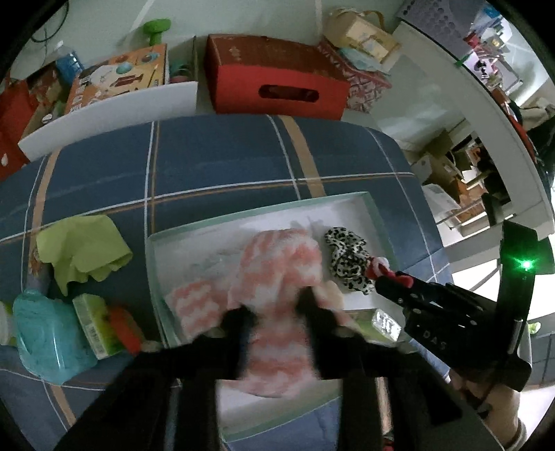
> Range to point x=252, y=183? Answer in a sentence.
In camera coordinates, point x=252, y=183 has a depth of 276 millimeters.
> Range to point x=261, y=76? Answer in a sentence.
In camera coordinates, point x=261, y=76 has a depth of 342 millimeters.
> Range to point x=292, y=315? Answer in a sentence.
In camera coordinates, point x=292, y=315 has a depth of 109 millimeters.
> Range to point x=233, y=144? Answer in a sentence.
In camera coordinates, point x=233, y=144 has a depth of 290 millimeters.
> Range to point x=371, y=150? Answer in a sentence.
In camera coordinates, point x=371, y=150 has a depth of 381 millimeters.
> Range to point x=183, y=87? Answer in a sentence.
In camera coordinates, point x=183, y=87 has a depth of 267 millimeters.
